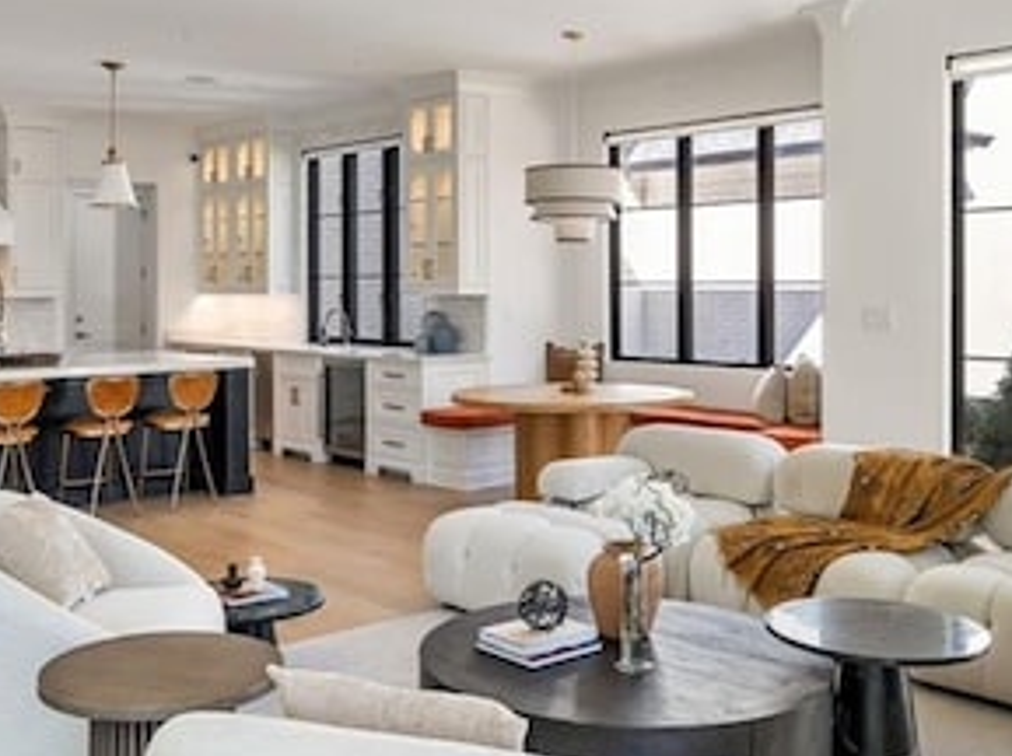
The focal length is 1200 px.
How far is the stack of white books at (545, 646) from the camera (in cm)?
336.5
